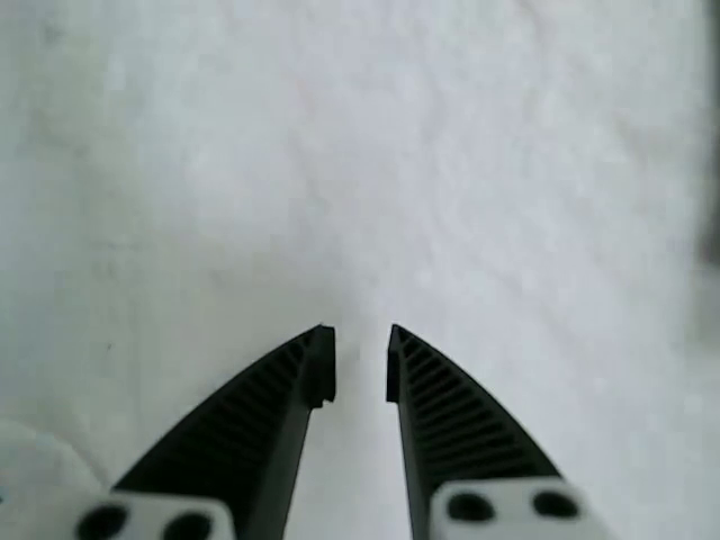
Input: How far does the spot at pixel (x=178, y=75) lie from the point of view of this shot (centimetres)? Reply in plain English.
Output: Roughly 14.2 centimeters.
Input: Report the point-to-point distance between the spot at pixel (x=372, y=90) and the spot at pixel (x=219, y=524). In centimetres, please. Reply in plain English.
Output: 11.0 centimeters
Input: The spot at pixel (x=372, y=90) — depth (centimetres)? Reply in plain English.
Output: I'd say 13.8 centimeters.
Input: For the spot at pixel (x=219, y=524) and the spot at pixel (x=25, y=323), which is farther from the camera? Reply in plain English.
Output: The spot at pixel (x=25, y=323) is the more distant one.
